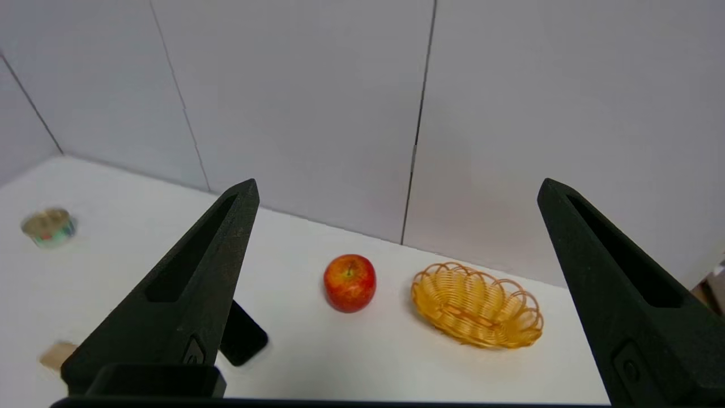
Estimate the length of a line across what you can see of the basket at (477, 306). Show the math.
True size ~ 18.1 cm
Opposite edges: (411, 288), (542, 328)
Size in pixels = sqrt((542 - 411)**2 + (328 - 288)**2) = 137 px
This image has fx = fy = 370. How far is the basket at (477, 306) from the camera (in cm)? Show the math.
Distance = focal length * true size / size in pixels = 370 * 18.1 / 137 = 48.9 cm
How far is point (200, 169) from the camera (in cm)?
72.4
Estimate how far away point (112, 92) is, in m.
0.669
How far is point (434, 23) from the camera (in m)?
0.413
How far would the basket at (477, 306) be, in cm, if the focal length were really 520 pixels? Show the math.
Distance = focal length * true size / size in pixels = 520 * 18.1 / 137 = 68.7 cm
